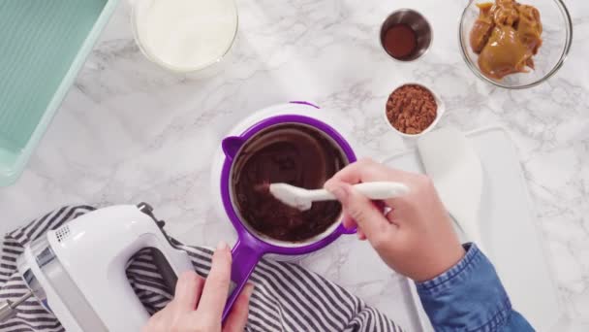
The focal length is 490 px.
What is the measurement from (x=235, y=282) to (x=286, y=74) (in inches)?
13.1

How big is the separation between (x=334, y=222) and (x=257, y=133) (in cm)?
14

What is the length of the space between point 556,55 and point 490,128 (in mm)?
159

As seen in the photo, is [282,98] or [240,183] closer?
[240,183]

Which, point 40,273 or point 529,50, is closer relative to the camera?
point 40,273

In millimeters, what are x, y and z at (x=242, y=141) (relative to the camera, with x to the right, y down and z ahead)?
(-61, -29, 574)

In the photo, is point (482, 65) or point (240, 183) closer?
point (240, 183)

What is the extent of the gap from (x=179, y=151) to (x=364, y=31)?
0.34m

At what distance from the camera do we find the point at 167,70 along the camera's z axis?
73 centimetres

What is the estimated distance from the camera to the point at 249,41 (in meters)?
0.75

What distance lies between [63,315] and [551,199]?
71cm

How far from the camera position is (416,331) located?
75cm

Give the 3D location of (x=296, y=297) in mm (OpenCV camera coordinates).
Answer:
(3, 188, 697)

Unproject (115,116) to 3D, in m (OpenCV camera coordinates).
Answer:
(-0.27, -0.07, 0.74)

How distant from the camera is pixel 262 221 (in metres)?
0.61

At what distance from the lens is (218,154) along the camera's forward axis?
65cm

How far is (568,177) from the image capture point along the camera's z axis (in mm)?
769

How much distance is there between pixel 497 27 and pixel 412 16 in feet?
0.40

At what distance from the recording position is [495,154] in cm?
75

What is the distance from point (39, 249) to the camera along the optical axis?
0.57m

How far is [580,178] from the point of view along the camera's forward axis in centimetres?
77
